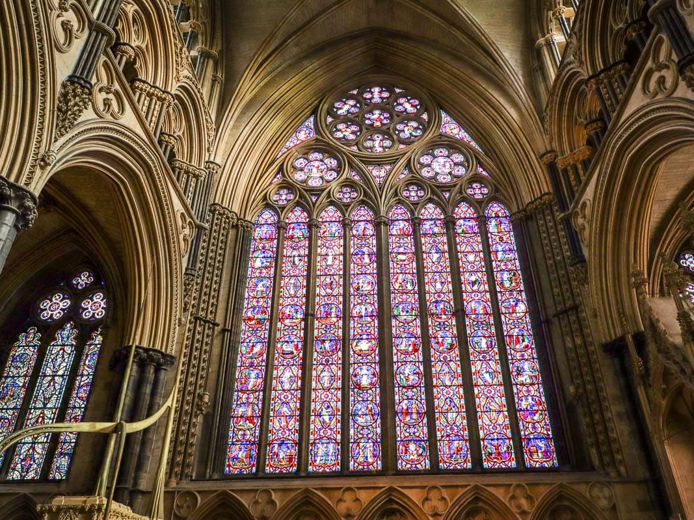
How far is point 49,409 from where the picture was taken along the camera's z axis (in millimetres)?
12364

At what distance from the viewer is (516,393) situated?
1167 centimetres

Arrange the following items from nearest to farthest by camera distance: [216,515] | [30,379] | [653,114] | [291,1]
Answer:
[653,114] < [216,515] < [30,379] < [291,1]

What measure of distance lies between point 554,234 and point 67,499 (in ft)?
34.8

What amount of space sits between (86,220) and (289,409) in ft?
18.2

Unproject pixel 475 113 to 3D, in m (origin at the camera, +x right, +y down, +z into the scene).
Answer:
(3.36, -3.85, 15.68)

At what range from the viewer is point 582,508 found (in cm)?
972

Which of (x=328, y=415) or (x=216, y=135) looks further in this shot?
(x=216, y=135)

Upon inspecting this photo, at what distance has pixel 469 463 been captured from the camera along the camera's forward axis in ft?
35.7

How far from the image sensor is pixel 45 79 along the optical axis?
24.8 ft

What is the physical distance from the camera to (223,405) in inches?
453

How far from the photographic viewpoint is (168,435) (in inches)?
161

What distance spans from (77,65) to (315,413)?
7235 millimetres

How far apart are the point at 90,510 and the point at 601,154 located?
31.3 ft

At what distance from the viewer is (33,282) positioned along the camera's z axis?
1432 centimetres

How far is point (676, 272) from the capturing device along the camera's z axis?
26.1ft

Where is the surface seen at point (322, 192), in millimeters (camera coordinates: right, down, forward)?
(-596, -1678, 14995)

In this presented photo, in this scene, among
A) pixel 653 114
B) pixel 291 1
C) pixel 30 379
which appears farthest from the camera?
pixel 291 1

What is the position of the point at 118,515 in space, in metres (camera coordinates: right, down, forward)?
(-1.79, 2.01, 4.77)

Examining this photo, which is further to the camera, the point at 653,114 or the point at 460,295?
the point at 460,295

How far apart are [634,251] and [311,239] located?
6943 millimetres

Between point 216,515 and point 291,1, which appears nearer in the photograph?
point 216,515

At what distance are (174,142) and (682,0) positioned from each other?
9.08 m
